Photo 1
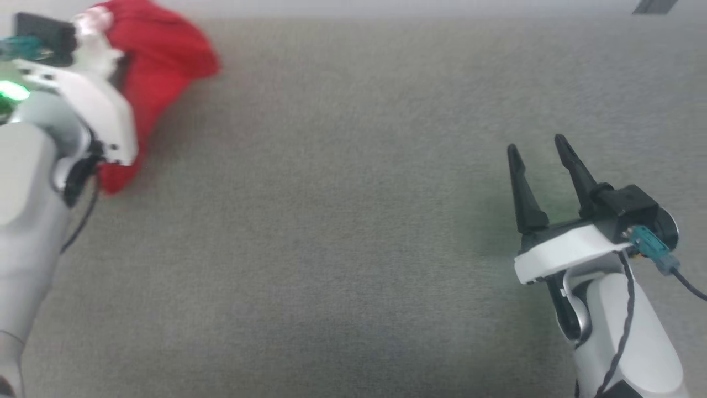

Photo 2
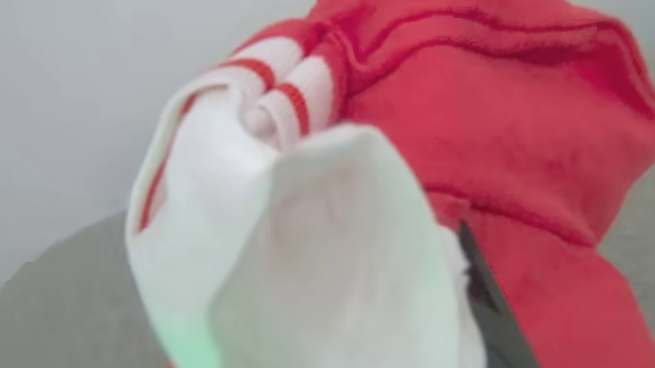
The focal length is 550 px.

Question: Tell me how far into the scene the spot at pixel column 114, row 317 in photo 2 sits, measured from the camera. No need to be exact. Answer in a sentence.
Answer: It's about 32 cm away.

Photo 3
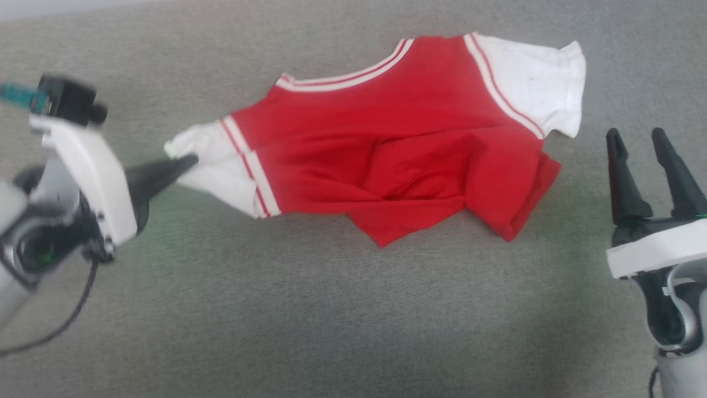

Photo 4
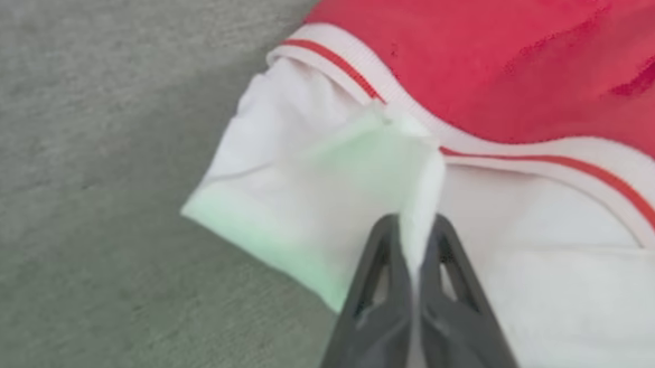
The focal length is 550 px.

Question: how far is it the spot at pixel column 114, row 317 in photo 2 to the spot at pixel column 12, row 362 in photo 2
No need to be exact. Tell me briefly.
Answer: Approximately 6 cm.

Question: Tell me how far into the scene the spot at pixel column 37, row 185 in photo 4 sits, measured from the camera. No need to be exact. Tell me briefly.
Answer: Roughly 15 cm.

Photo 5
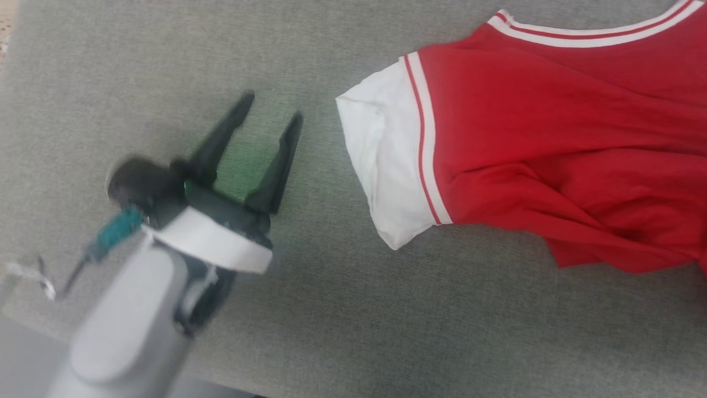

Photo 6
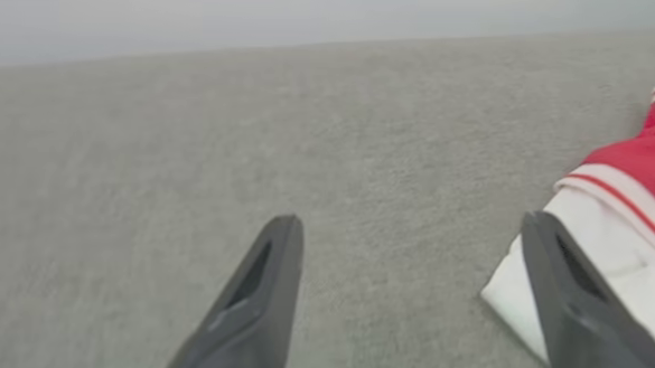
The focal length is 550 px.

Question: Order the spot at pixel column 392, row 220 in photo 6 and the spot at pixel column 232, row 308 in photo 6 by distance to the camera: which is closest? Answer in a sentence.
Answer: The spot at pixel column 232, row 308 in photo 6 is nearer.

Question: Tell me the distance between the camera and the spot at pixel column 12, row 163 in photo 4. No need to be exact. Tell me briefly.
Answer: Roughly 15 cm.

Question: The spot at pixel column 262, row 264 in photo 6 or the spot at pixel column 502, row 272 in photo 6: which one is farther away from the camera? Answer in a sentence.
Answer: The more distant is the spot at pixel column 502, row 272 in photo 6.

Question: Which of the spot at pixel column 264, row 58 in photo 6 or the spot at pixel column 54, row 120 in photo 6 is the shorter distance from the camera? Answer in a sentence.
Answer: That would be the spot at pixel column 54, row 120 in photo 6.

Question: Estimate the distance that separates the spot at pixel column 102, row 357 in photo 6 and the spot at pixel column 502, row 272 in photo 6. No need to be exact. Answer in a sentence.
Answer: It comes to 13 cm.

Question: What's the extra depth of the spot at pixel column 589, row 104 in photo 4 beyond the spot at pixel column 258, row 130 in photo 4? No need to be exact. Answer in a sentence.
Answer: The spot at pixel column 589, row 104 in photo 4 is farther by 3 cm.

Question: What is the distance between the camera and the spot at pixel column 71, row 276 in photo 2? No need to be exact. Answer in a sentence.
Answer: The depth is 36 cm.

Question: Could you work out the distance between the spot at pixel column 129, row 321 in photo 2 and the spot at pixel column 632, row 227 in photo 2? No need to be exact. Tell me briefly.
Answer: Best guess: 27 cm.

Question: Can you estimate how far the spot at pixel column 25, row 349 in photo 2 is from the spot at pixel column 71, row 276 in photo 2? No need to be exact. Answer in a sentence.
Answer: It's about 4 cm.

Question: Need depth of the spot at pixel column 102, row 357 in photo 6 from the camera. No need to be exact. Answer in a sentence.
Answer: The depth is 18 cm.

